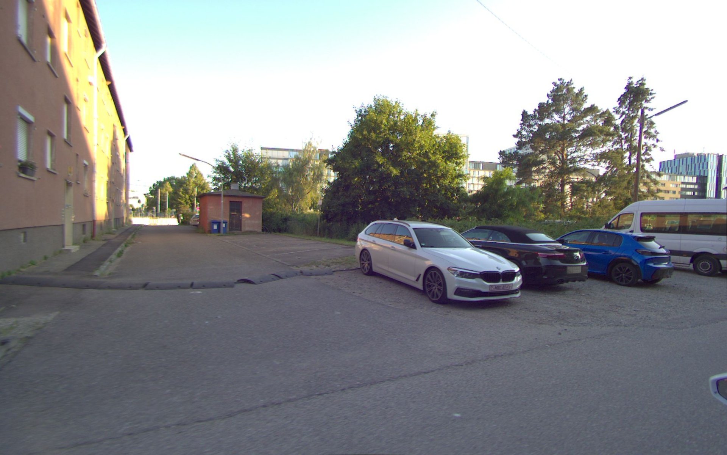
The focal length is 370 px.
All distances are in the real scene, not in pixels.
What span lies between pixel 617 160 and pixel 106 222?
48.2 metres

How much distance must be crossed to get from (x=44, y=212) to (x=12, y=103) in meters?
3.51

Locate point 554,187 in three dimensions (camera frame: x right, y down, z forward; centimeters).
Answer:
(2013, -437, 3985)

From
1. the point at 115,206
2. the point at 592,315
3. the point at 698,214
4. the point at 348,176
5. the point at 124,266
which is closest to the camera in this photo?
the point at 592,315

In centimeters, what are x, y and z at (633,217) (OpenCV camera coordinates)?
(1083, -51, 1509)

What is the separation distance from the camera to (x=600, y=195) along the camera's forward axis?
41.6 m

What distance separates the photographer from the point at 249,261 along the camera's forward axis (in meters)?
11.1

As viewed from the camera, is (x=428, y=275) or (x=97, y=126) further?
(x=97, y=126)

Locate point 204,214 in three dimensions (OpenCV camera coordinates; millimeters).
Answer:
(-12485, -1160, 28746)

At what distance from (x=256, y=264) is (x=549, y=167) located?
43.7m

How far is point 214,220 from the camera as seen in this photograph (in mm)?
28169

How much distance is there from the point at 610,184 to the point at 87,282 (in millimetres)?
43241

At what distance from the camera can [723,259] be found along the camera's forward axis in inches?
497

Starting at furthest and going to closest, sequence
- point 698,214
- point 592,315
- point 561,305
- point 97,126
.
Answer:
1. point 97,126
2. point 698,214
3. point 561,305
4. point 592,315

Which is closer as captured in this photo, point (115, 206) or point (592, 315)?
point (592, 315)

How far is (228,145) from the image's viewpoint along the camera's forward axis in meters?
34.6

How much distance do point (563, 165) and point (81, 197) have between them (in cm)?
4042

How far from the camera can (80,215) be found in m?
15.8

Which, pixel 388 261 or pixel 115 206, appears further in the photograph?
pixel 115 206

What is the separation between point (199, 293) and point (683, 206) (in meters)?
16.3

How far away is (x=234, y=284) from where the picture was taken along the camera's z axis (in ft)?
25.9

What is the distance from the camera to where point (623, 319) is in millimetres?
6490

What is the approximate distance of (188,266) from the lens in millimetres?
10138
